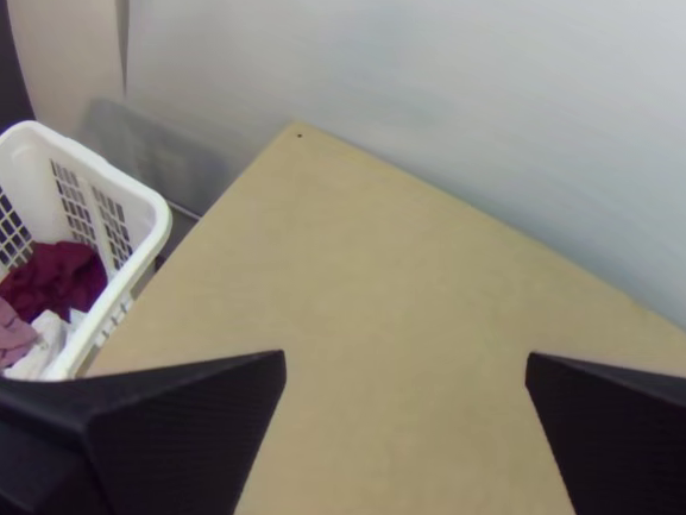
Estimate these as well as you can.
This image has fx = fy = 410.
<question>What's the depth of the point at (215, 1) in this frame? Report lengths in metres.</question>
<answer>Roughly 0.480 metres.</answer>
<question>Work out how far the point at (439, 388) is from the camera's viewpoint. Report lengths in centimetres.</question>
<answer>Roughly 40.4 centimetres.</answer>
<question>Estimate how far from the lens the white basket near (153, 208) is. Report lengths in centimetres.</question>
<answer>Roughly 45.3 centimetres.</answer>
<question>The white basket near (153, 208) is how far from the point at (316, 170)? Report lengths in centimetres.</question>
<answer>Roughly 21.7 centimetres.</answer>
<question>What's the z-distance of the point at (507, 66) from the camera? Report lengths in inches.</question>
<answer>Roughly 15.8 inches.</answer>
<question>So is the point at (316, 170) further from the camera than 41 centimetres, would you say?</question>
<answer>Yes.</answer>
